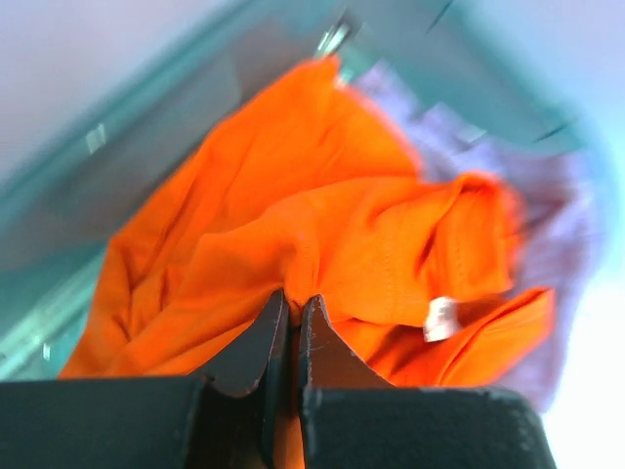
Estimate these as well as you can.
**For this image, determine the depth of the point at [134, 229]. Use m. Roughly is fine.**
0.23 meters.

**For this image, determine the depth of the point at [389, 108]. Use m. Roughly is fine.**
0.27 meters.

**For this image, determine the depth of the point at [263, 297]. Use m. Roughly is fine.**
0.14 meters.

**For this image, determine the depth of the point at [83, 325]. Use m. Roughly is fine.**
0.23 meters.

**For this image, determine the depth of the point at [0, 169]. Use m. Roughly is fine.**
0.16 meters.

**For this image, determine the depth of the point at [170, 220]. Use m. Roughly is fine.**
0.24 meters.

